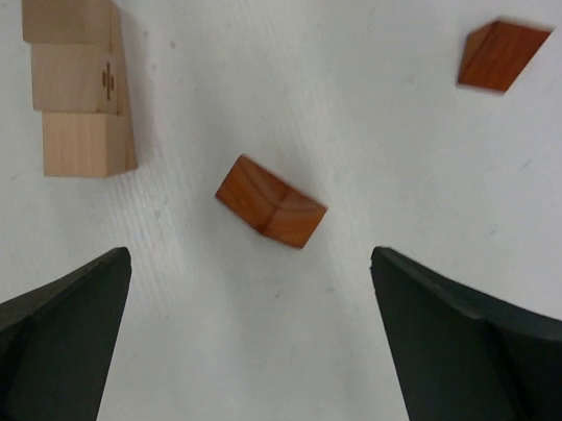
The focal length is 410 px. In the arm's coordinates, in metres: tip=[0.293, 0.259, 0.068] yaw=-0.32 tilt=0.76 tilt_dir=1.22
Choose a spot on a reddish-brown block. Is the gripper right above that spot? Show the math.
Reddish-brown block: pixel (502, 47)
Where the gripper would land: (252, 216)
Offset right in the picture ≈ 0.130 m
Offset up in the picture ≈ 0.088 m
Picture right, in the arm's axes = (cos(yaw), sin(yaw)) = (cos(-0.32), sin(-0.32)) = (0.949, -0.315)
Picture up, in the arm's axes = (-sin(yaw), cos(yaw)) = (0.315, 0.949)
Move = offset right · picture right + offset up · picture up = 0.130 · (0.949, -0.315) + 0.088 · (0.315, 0.949) = (0.151, 0.043) m
Target = tip + move = (0.293, 0.259) + (0.151, 0.043) = (0.444, 0.302) m
Length of the move = √(0.151² + 0.043²) = 0.157 m
Lined up (within 0.02 m)? 0.157 ≥ 0.02, so no
